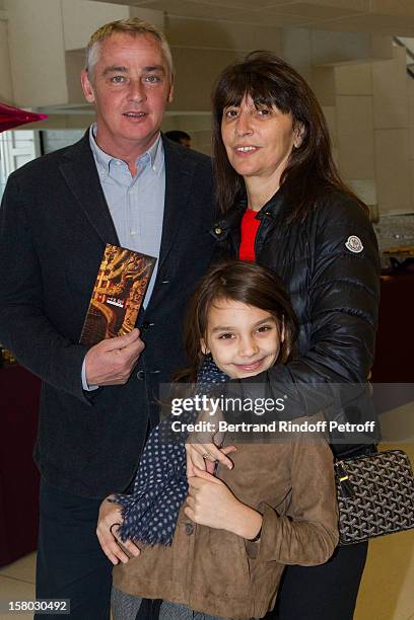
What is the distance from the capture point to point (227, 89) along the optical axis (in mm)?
1829

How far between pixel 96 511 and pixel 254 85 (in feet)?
3.63

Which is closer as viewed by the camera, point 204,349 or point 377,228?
point 204,349

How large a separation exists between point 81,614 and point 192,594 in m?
0.68

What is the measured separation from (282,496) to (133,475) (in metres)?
0.55

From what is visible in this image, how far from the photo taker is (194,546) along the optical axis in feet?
5.49

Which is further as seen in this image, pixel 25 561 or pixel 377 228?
pixel 377 228

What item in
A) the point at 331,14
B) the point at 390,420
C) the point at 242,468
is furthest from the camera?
the point at 331,14

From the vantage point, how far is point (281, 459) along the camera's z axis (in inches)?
64.3

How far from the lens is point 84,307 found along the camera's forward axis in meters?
2.08

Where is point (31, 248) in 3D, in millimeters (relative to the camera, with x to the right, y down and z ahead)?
(-432, -151, 2096)

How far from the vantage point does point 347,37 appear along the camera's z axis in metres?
9.50

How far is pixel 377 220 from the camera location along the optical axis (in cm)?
641

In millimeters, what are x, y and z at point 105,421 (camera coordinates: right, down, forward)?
(-253, 278, 2107)

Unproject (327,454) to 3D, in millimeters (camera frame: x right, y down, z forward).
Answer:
(231, 278, 1635)

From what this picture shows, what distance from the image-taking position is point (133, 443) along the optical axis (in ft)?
6.89

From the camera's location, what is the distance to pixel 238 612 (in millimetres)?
1629

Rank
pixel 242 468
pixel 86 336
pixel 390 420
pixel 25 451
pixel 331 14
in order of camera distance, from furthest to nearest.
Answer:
1. pixel 331 14
2. pixel 390 420
3. pixel 25 451
4. pixel 86 336
5. pixel 242 468

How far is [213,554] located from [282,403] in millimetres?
324

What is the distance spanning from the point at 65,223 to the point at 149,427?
0.54 metres

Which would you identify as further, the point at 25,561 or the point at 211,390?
the point at 25,561

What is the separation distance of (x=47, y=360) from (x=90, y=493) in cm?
36

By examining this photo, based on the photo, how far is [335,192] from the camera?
5.58 feet
